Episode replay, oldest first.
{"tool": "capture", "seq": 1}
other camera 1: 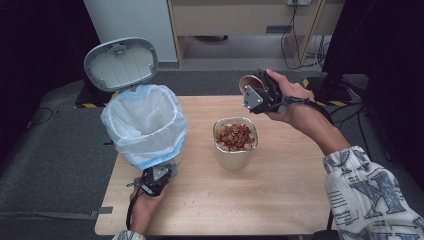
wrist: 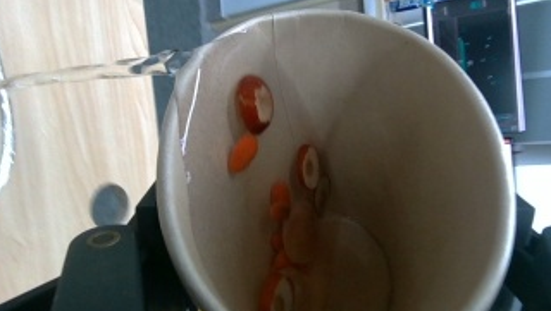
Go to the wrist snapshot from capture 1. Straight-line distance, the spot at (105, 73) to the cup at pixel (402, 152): 379mm.
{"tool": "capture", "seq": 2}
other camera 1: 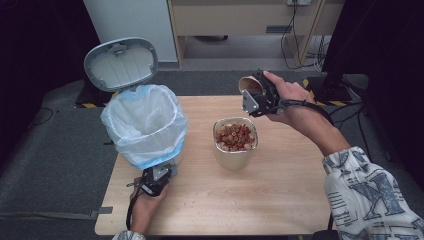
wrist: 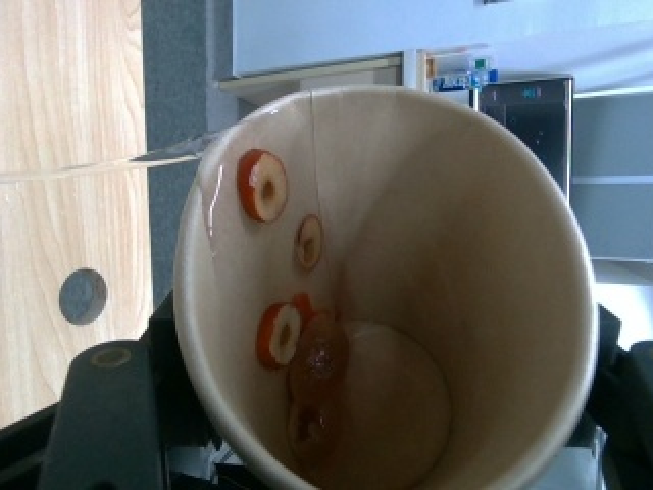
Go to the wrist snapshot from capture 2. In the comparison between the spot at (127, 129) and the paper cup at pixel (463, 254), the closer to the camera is the paper cup at pixel (463, 254).
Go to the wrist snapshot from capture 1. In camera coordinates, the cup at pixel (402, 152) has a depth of 116mm.
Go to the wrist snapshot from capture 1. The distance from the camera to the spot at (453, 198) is 90mm.
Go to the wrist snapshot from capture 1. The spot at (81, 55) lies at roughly 384mm from the camera.
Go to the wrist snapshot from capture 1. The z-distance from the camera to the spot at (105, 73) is 408mm.
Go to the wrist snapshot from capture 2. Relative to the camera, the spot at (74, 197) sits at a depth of 377mm.
